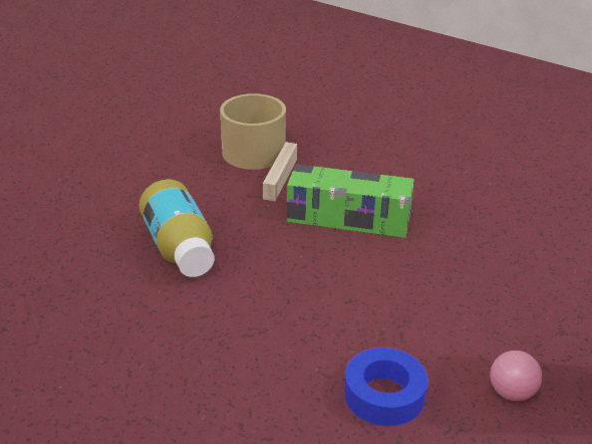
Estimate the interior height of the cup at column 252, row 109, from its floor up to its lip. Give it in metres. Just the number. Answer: 0.047
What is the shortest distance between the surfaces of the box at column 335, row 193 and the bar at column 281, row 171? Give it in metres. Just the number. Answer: 0.018
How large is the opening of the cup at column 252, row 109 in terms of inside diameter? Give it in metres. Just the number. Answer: 0.058
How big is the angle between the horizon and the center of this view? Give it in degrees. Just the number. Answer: 36
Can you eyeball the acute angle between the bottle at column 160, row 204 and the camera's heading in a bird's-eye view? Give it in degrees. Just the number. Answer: 24
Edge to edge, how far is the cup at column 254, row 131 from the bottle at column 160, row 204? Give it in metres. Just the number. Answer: 0.094
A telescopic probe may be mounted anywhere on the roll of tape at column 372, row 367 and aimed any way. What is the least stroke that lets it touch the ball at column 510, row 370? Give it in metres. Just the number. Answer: 0.045
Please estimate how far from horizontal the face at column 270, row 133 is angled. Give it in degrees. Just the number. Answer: 90
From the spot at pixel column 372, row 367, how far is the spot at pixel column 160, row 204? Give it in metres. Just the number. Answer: 0.235
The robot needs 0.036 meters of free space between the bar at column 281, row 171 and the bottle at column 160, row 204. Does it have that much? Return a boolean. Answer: True
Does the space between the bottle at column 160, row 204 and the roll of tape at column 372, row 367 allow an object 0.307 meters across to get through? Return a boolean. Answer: False
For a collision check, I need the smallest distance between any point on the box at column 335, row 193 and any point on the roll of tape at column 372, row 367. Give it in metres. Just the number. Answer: 0.161
